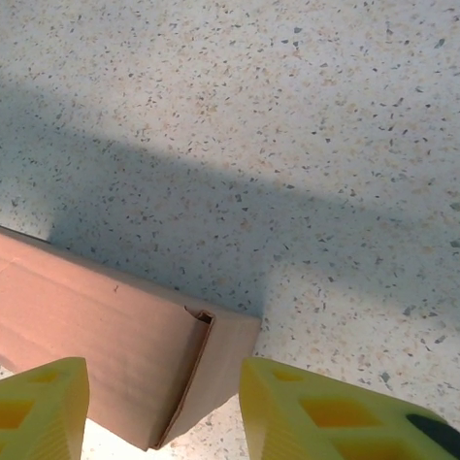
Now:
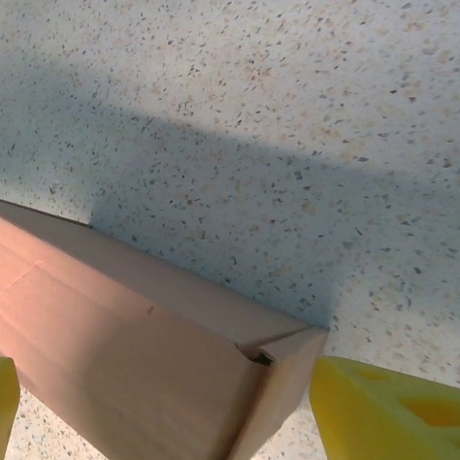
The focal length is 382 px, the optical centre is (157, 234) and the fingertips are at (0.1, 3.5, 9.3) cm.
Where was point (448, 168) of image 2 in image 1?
[354, 197]
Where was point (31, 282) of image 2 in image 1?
[8, 277]
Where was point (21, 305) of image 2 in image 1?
out of view
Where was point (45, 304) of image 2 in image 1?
[22, 294]
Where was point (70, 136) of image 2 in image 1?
[34, 153]
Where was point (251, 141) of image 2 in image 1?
[200, 166]
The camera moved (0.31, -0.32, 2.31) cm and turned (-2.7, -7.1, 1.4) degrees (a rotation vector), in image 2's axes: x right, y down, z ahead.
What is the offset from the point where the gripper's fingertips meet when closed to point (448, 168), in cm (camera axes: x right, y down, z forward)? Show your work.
In image 1: (354, 197)
Lens distortion: too large to triangulate
Depth by eye ≈ 15.3 cm
Right of the camera ≈ 11.9 cm
Down from the camera ≈ -2.7 cm
Offset = (right, down, depth) − fingertips = (11.9, -2.7, 15.3) − (0.1, 3.5, 9.3) = (11.8, -6.2, 6.0) cm
Between the fingers? no
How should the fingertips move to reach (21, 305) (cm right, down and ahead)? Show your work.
In image 1: out of view, so can't triangulate
Depth by eye ≈ 12.1 cm
Right of the camera = (x − centre x) × depth ÷ focal length = (21 − 157) × 12.1 ÷ 382 = -4.3 cm
Down from the camera = (y − centre y) × depth ÷ focal length = (305 − 234) × 12.1 ÷ 382 = 2.2 cm
Offset = (right, down, depth) − fingertips = (-4.3, 2.2, 12.1) − (0.1, 3.5, 9.3) = (-4.4, -1.3, 2.8) cm
Between the fingers? no
